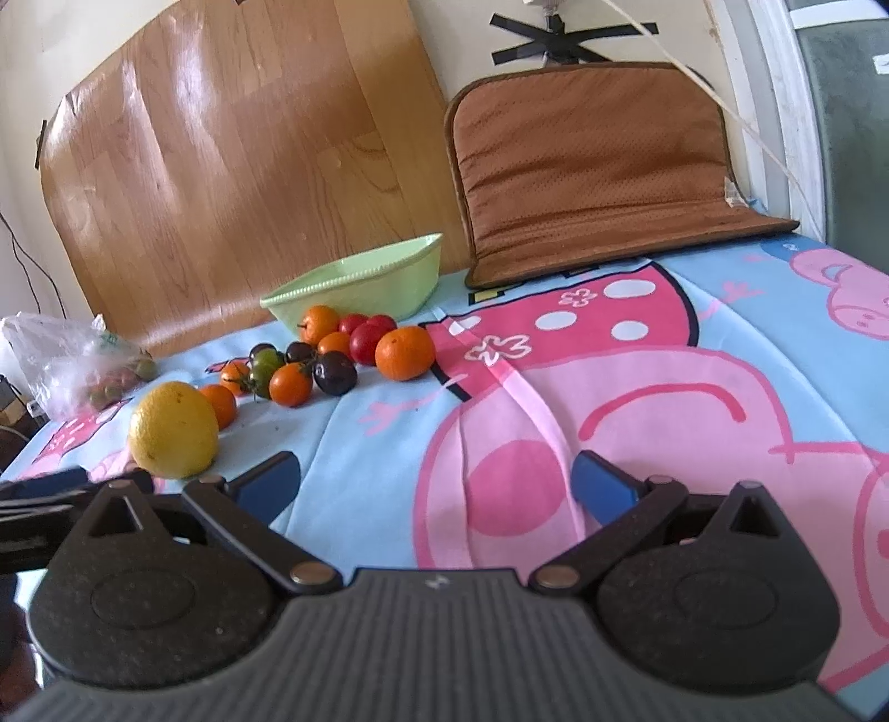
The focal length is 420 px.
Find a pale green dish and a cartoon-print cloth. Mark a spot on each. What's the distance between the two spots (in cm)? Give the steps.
Pale green dish: pixel (390, 279), depth ≈ 34.3 cm
Cartoon-print cloth: pixel (711, 367), depth ≈ 17.2 cm
Offset across the image ≈ 18.7 cm
Depth offset = 34.3 - 17.2 = 17.1 cm
Total distance = sqrt(offset across the image^2 + depth offset^2) = sqrt(18.7^2 + 17.1^2) = 25.3 cm
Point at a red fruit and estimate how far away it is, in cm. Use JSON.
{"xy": [359, 349], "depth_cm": 29.0}
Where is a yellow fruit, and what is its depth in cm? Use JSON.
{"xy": [174, 430], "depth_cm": 20.7}
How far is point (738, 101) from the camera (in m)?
0.365
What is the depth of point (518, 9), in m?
0.363
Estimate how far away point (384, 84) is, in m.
0.411
